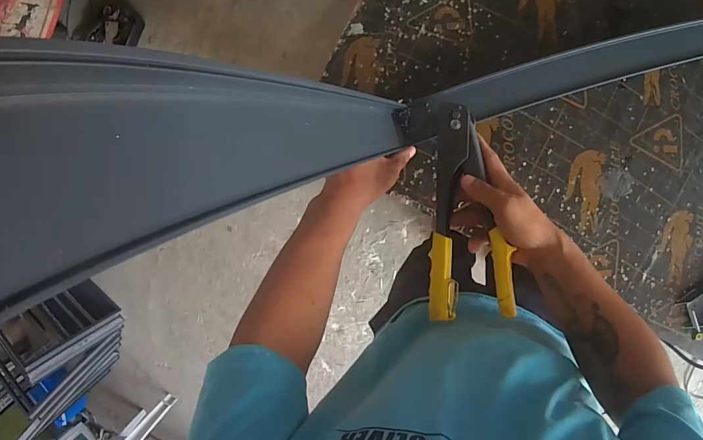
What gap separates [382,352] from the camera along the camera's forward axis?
0.431 m

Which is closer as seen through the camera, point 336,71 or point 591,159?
point 591,159

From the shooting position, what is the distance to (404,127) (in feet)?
1.607

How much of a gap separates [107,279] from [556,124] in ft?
6.934

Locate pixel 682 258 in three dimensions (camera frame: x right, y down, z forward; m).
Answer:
(0.458, 0.054, 0.430)

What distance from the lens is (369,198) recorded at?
46.4 centimetres

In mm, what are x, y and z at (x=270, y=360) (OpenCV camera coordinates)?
(-70, 115, 322)

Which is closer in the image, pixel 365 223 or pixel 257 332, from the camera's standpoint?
pixel 257 332

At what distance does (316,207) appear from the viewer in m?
0.457

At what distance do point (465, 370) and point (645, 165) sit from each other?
1.215 feet

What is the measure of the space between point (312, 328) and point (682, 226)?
0.500 metres

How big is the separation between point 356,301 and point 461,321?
3.339ft

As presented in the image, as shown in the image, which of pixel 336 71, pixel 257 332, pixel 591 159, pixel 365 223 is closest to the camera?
pixel 257 332

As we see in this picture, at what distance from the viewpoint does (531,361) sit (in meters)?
0.324

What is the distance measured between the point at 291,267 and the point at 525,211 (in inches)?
9.15

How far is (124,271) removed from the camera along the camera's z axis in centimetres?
177.3

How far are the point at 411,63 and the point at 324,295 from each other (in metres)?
0.309

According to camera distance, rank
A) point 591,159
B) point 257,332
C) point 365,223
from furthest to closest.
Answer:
point 365,223 > point 591,159 > point 257,332

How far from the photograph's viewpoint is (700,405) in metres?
1.087

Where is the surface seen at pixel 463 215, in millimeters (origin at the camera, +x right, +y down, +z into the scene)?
(128, -5, 456)

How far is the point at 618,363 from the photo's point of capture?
1.012ft

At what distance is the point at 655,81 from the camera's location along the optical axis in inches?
15.77
